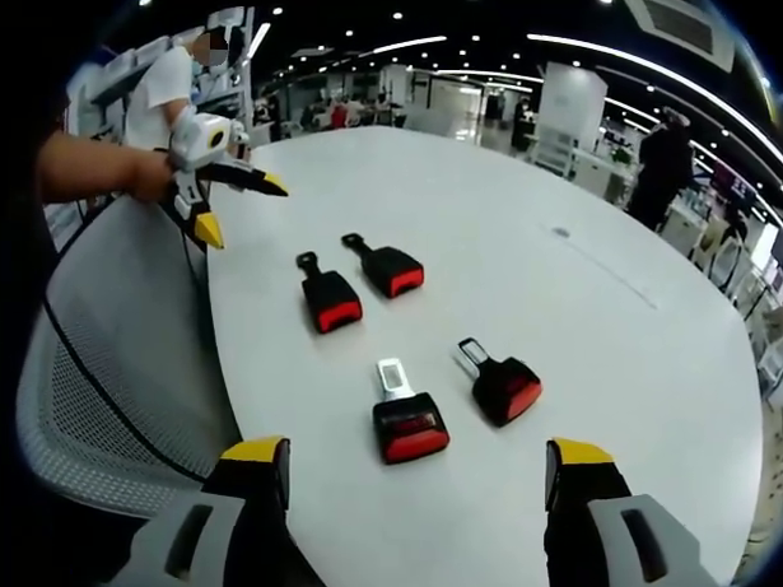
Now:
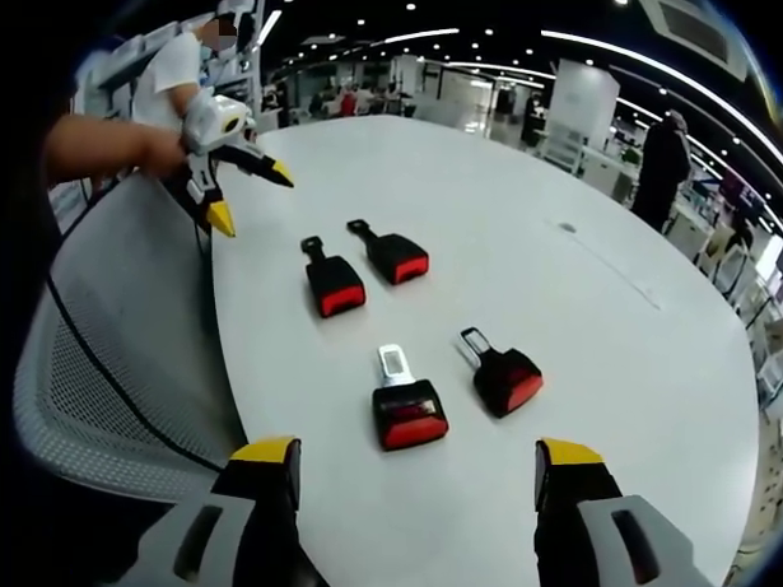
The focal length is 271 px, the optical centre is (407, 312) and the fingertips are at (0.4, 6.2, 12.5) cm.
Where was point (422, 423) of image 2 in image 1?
[423, 436]
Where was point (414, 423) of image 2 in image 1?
[415, 436]
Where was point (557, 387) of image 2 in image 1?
[554, 392]
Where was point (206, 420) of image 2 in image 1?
[208, 441]
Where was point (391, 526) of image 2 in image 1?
[395, 536]
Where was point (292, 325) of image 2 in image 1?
[289, 342]
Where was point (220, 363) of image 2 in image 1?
[220, 381]
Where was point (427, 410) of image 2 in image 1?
[427, 423]
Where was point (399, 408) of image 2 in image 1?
[400, 422]
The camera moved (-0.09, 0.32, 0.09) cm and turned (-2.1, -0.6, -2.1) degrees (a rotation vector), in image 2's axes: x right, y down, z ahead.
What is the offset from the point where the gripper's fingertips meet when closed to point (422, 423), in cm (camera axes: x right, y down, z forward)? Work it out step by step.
Match in image 1: (423, 436)
Lens distortion: small
Without the rotation = (423, 436) rotated by (2.1, 0.6, 2.1) degrees = (421, 425)
Parallax in y = 425 - 423 = 2 px, too small to triangulate
Depth by eye ≈ 18.4 cm
Right of the camera ≈ 1.0 cm
Down from the camera ≈ 8.0 cm
Offset = (right, down, depth) - fingertips = (1.0, 8.0, 18.4) - (0.4, 6.2, 12.5) = (0.6, 1.8, 5.9) cm
If I closed now, would that point be between the fingertips? no
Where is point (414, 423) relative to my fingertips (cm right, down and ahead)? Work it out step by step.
Match in image 1: (415, 436)
Lens distortion: small
Without the rotation = (415, 436) rotated by (2.1, 0.6, 2.1) degrees = (413, 424)
Parallax in x = 413 - 414 = -1 px, too small to triangulate
Depth by eye ≈ 18.3 cm
Right of the camera ≈ 0.5 cm
Down from the camera ≈ 8.0 cm
Offset = (right, down, depth) - fingertips = (0.5, 8.0, 18.3) - (0.4, 6.2, 12.5) = (0.1, 1.8, 5.8) cm
If I closed now, would that point be between the fingertips? no
